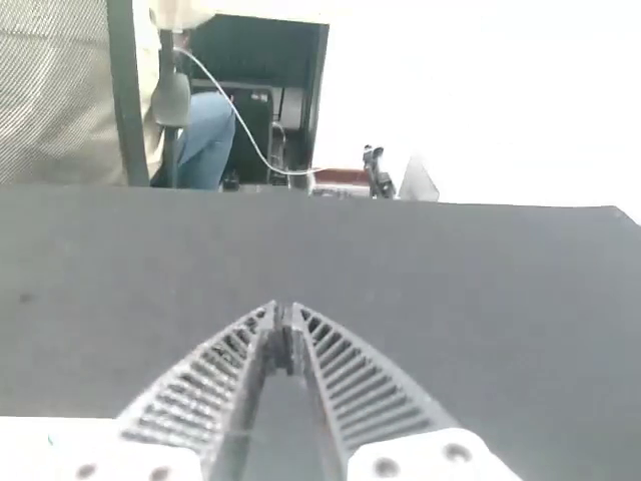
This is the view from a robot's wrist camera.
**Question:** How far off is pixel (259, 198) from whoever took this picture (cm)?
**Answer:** Around 46.2cm.

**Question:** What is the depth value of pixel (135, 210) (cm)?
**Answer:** It's roughly 43.2cm from the lens.

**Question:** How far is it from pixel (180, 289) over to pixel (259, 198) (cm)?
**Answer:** ~13.6cm

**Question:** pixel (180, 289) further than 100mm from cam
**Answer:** yep

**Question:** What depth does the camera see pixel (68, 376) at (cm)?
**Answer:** The depth is 30.0cm.

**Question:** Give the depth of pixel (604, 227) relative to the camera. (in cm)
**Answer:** I'd say 47.6cm.

